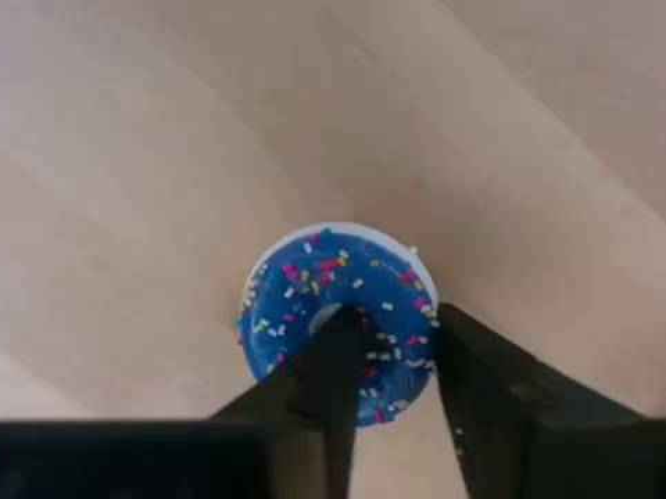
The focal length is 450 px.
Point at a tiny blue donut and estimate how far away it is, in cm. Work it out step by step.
Position in the image: (329, 269)
Edge pixels: (251, 276), (434, 358)
Apparent size = √((434 - 251)² + (358 - 276)²) = 201 px
Physical size ≈ 4.4 cm
Depth = focal length · physical size / apparent size = 450 · 4.4 / 201 = 9.9 cm
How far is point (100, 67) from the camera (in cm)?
10.9
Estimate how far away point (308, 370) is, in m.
0.069
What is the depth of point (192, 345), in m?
0.128
